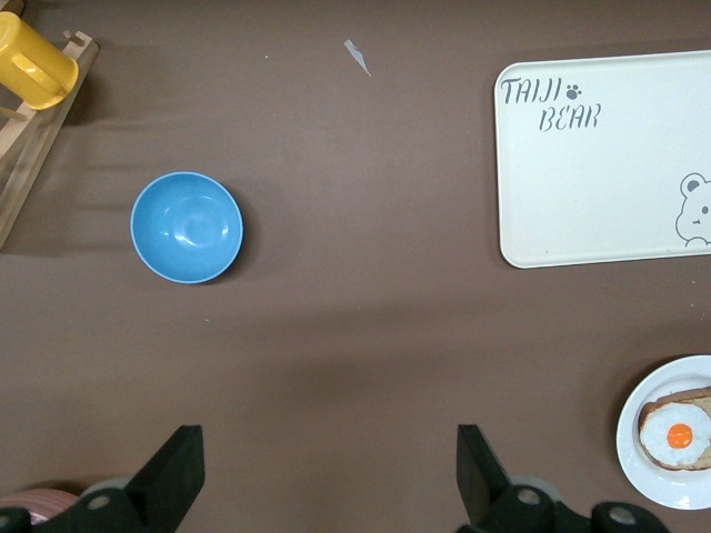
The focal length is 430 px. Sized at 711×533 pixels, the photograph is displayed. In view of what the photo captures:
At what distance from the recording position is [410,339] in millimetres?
588

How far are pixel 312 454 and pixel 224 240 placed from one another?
321 millimetres

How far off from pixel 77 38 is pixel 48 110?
9.3 cm

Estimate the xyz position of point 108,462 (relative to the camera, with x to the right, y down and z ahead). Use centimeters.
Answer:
(-35.2, 26.8, 59.8)

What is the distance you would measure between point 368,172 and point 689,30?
450 millimetres

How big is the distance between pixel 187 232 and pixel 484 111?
0.417 metres

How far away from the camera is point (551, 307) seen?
588mm

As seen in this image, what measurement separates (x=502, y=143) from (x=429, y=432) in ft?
1.333

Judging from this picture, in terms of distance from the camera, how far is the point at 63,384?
1.917 feet

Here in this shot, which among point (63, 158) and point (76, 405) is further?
point (76, 405)

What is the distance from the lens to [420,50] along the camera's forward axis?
1.796 feet

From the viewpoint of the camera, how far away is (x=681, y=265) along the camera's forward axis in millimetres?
586

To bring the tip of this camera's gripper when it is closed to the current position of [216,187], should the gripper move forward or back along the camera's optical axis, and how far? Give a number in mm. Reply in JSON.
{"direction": "forward", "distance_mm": 356}

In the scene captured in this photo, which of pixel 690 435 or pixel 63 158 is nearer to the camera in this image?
pixel 63 158

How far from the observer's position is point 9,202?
21.21 inches

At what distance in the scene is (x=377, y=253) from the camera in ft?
1.886

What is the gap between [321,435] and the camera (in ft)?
1.970

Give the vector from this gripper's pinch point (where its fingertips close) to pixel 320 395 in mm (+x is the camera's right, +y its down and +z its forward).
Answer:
(-43, 109, 430)

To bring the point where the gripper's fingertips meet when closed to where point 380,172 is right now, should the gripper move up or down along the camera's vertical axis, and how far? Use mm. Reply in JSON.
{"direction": "up", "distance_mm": 192}

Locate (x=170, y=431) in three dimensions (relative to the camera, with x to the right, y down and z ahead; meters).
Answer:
(-0.262, 0.223, 0.595)

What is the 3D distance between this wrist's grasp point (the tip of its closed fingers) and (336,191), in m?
0.434

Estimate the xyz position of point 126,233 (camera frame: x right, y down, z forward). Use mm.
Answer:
(-307, -50, 564)

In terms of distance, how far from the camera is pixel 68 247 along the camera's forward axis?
1.850ft

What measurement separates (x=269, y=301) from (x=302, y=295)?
0.149ft

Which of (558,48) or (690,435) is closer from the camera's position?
(558,48)
